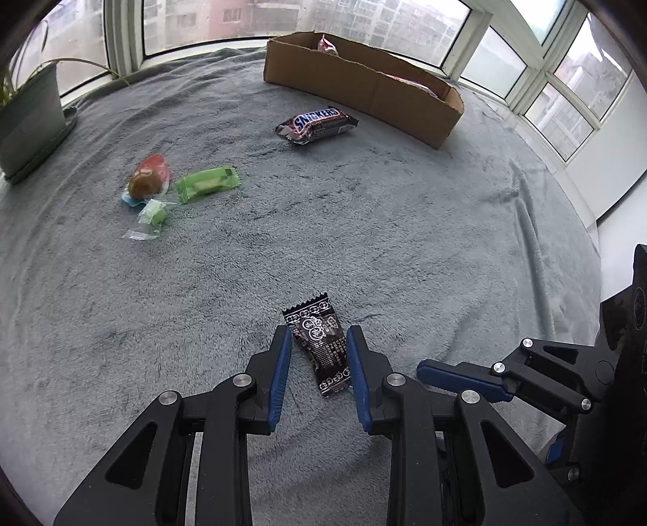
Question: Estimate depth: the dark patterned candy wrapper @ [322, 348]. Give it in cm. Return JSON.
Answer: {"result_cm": 12.0}

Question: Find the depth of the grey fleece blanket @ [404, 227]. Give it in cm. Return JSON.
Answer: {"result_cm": 18.2}

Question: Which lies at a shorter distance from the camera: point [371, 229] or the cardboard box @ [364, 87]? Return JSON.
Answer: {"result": "point [371, 229]"}

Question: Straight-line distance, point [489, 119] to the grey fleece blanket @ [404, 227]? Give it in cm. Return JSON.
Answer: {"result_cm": 59.8}

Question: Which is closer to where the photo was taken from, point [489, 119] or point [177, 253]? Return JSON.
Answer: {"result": "point [177, 253]"}

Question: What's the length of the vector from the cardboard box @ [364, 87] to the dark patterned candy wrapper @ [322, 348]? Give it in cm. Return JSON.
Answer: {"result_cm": 27.0}

